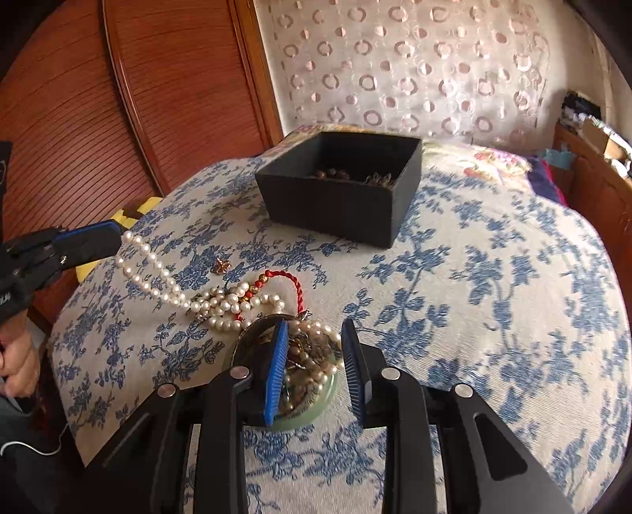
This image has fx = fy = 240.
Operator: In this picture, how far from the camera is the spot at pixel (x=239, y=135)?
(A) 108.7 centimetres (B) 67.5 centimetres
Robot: (A) 108.7 centimetres
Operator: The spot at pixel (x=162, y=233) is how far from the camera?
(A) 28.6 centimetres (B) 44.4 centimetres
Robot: (A) 28.6 centimetres
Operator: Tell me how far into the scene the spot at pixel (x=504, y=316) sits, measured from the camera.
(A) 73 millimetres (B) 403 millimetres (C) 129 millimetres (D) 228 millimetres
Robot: (C) 129 millimetres
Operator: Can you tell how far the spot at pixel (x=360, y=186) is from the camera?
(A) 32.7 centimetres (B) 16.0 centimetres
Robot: (B) 16.0 centimetres
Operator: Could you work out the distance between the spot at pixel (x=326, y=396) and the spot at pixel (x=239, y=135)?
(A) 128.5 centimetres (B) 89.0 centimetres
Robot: (A) 128.5 centimetres
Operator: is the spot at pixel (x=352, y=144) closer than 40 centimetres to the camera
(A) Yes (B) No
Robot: (A) Yes
